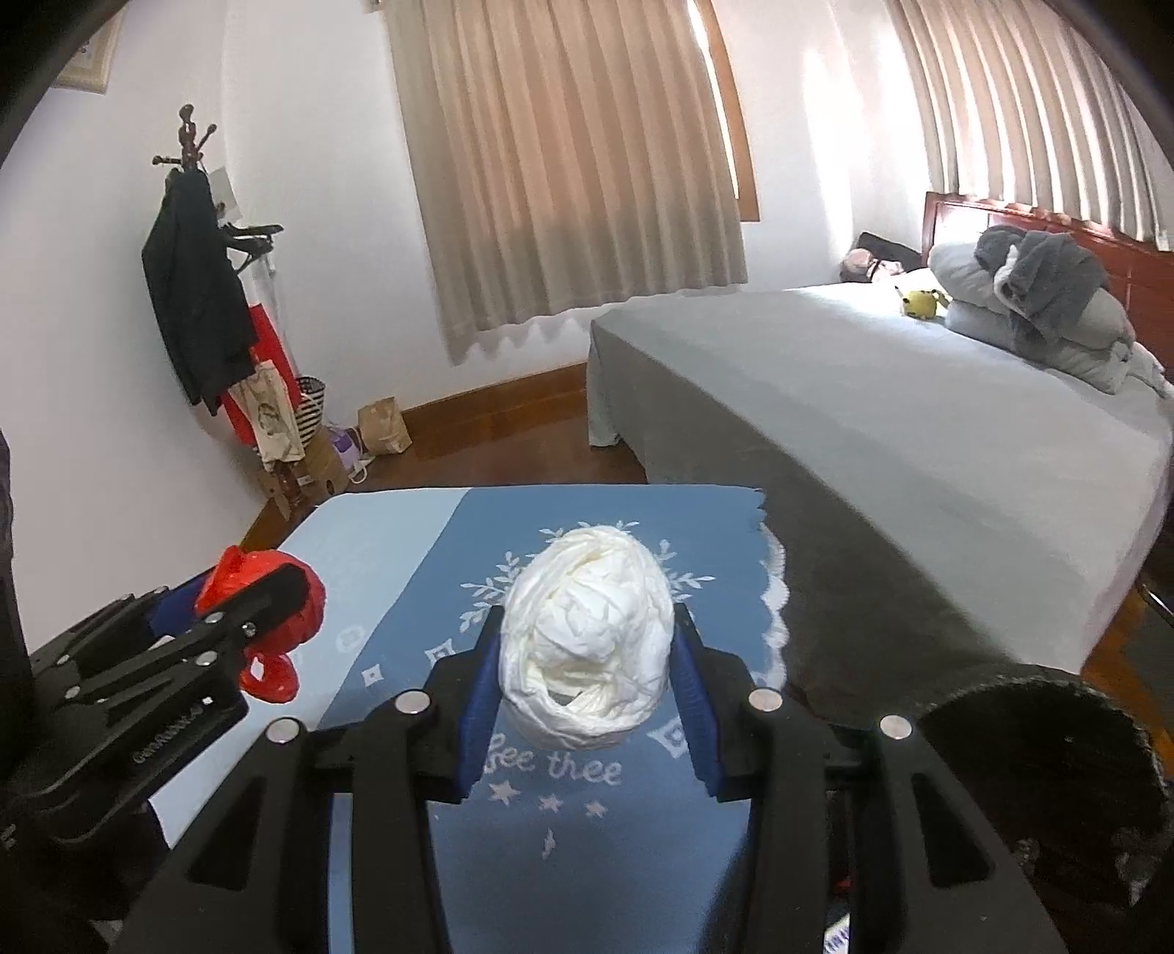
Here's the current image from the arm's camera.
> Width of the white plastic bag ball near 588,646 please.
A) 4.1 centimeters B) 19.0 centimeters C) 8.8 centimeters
A
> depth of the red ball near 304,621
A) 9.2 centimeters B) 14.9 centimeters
B
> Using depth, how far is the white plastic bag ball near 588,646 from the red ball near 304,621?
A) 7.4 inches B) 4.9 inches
B
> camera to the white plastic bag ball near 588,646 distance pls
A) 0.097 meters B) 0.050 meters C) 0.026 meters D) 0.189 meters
A
